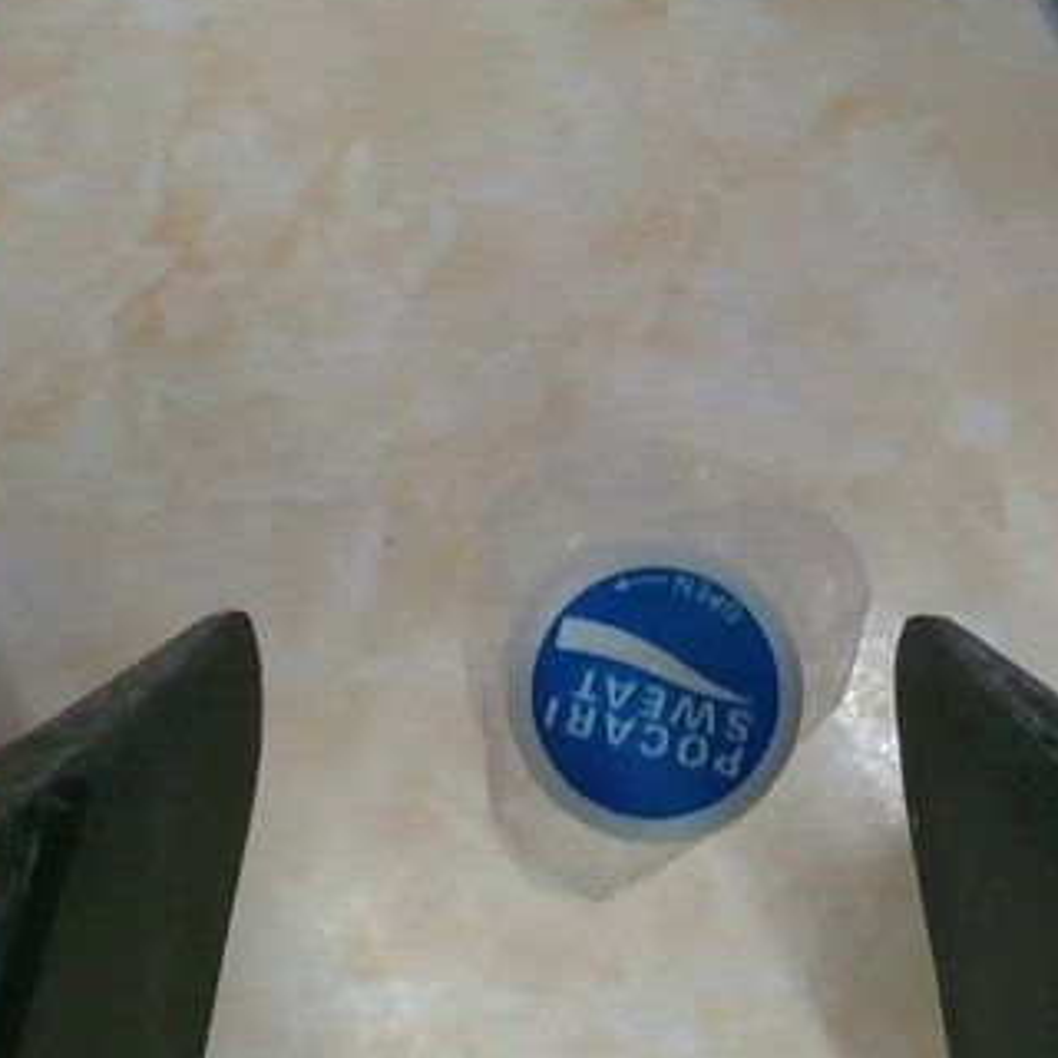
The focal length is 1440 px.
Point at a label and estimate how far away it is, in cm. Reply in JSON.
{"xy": [659, 659], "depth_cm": 13.9}
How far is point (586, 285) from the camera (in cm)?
35.9
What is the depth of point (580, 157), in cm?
36.2
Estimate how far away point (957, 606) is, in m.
0.353
